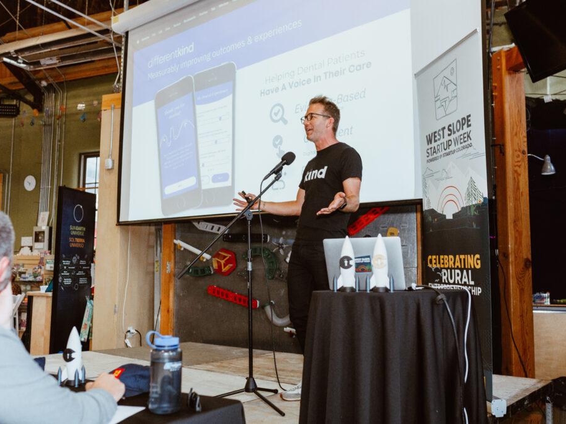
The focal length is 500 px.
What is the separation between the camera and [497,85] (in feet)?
12.9

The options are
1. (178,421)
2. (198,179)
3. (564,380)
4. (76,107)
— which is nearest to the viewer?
(178,421)

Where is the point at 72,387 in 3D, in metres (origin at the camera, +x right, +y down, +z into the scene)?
(-0.49, 0.41, 1.16)

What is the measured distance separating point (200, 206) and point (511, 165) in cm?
250

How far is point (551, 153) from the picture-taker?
657cm

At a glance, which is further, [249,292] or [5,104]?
[5,104]

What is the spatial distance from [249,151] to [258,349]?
68.9 inches

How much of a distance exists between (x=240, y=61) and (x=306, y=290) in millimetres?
2135

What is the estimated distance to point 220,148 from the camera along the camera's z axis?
4.05m

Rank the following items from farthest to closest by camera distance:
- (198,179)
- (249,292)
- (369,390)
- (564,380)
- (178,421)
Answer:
1. (198,179)
2. (564,380)
3. (249,292)
4. (369,390)
5. (178,421)

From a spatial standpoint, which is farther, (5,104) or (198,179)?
(5,104)

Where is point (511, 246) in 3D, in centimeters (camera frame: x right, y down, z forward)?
(174, 26, 374)

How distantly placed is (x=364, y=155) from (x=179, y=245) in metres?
2.35

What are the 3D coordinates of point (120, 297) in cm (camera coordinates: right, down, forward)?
(-159, 84, 490)

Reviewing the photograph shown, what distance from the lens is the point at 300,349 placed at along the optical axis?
4111 millimetres

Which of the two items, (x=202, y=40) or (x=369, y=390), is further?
(x=202, y=40)

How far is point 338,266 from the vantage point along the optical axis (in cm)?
198

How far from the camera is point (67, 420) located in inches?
32.8

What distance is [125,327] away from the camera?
193 inches

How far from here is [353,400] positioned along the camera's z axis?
1684 millimetres

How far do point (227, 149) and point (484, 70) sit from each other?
7.20 ft

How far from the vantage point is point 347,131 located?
338cm

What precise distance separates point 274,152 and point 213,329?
6.23 ft
